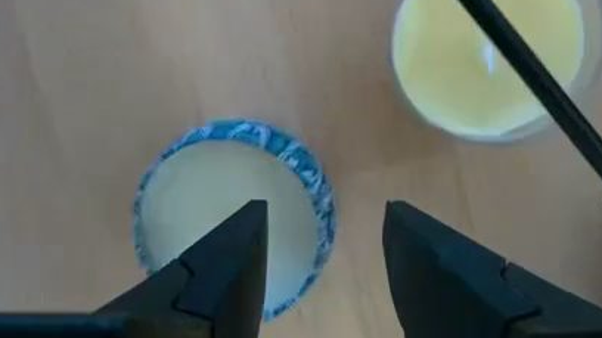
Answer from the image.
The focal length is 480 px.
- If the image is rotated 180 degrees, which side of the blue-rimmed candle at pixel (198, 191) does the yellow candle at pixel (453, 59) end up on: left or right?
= left
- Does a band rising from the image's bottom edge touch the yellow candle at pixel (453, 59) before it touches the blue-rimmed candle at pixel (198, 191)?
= no
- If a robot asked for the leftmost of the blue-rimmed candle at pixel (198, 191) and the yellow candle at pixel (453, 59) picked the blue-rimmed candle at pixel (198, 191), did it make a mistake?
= no
